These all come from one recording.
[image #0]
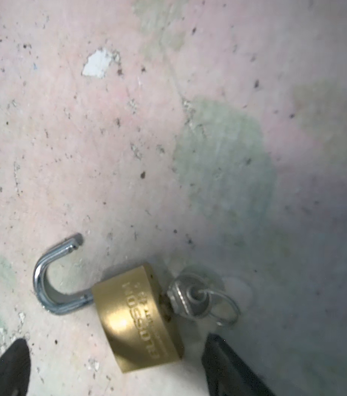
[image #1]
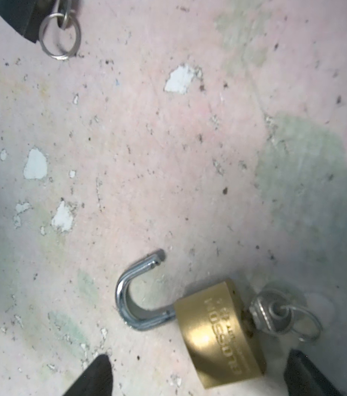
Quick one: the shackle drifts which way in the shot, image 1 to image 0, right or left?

left

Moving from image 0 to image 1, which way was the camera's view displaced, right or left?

left

